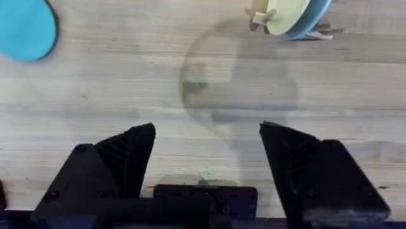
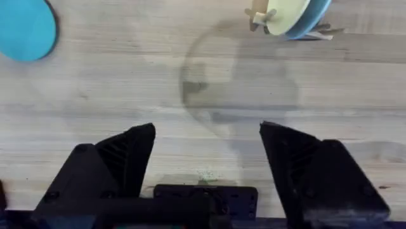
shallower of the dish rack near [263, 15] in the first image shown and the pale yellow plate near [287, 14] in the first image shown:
The pale yellow plate.
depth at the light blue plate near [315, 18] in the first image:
27.4cm.
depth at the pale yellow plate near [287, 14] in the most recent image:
29.9cm.
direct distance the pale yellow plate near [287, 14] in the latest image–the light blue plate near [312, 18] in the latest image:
3.4cm.
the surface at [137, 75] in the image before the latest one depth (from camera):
39.7cm.
